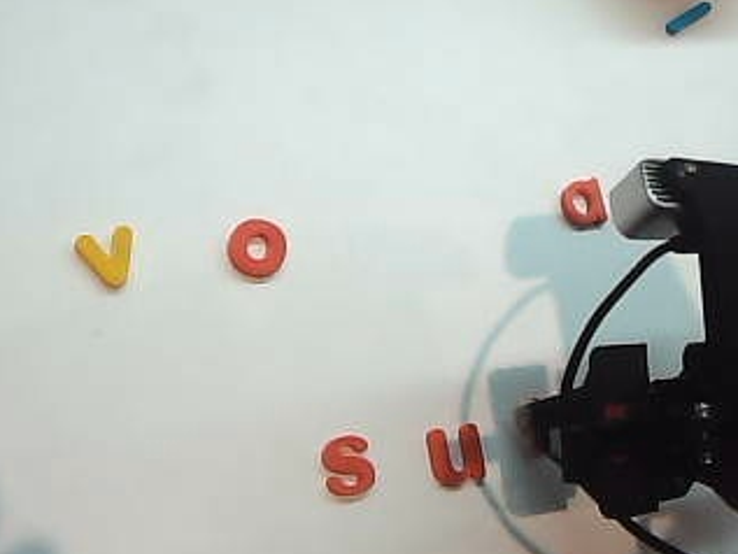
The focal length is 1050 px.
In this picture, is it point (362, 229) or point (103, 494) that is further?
point (362, 229)

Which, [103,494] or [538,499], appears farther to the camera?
[538,499]

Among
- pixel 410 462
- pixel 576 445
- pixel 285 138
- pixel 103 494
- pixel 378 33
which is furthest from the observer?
pixel 378 33

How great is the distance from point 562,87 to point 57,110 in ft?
0.79

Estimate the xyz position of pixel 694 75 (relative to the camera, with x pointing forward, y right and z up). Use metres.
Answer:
(0.549, 0.174, 0.107)

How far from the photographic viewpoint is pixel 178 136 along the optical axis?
45.7 cm

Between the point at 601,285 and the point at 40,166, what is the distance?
253 millimetres

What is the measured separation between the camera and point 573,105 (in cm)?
52.0

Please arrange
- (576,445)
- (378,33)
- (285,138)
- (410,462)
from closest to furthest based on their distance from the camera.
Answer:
(576,445) < (410,462) < (285,138) < (378,33)

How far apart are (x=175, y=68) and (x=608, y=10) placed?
231 mm

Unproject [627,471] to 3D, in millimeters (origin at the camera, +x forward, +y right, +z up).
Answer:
(357, 88, -66)

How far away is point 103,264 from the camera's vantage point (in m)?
0.43

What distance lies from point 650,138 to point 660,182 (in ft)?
0.53

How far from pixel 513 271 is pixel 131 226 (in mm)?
169

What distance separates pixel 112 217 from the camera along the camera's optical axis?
0.44 m

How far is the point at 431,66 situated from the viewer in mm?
504

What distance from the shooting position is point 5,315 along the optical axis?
0.41 meters

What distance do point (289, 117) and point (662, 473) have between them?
22.6 centimetres

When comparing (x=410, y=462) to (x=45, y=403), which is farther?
(x=410, y=462)

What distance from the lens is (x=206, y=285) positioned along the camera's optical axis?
44.0 centimetres

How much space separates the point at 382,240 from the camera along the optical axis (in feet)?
1.54

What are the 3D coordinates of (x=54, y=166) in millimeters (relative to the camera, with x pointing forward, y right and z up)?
(438, -127, 45)

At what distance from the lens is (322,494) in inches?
16.84
